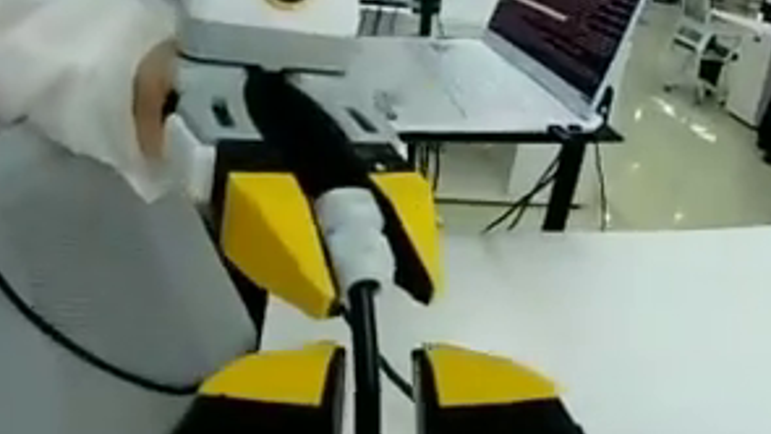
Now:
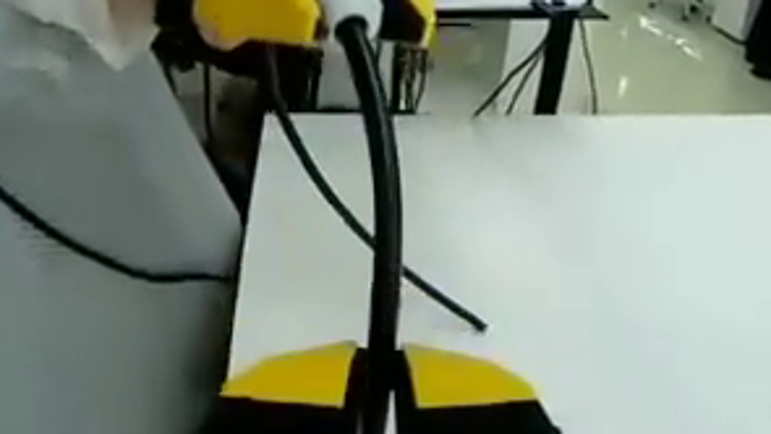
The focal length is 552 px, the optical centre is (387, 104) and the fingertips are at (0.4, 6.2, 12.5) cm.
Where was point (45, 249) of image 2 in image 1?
[73, 366]
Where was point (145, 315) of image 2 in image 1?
[163, 422]
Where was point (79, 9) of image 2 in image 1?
[111, 144]
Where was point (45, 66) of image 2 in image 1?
[76, 189]
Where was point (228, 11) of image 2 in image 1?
[248, 261]
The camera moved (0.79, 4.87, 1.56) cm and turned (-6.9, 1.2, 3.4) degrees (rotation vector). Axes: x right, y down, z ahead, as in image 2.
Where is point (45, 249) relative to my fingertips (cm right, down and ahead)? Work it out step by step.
Same point in image 1: (73, 366)
Lens distortion: too large to triangulate
Depth by eye ≈ 23.2 cm
Right of the camera ≈ -17.1 cm
Down from the camera ≈ 7.3 cm
Offset = (right, down, depth) - fingertips = (-17.1, 7.3, 23.2) - (0.4, 6.2, 12.5) = (-17.5, 1.1, 10.7) cm
Would the fingertips close on that exact spot? no
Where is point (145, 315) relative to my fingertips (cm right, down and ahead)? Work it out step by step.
Same point in image 1: (163, 422)
Lens distortion: too large to triangulate
Depth by eye ≈ 28.6 cm
Right of the camera ≈ -14.3 cm
Down from the camera ≈ 12.4 cm
Offset = (right, down, depth) - fingertips = (-14.3, 12.4, 28.6) - (0.4, 6.2, 12.5) = (-14.7, 6.2, 16.1) cm
Would the fingertips close on that exact spot? no
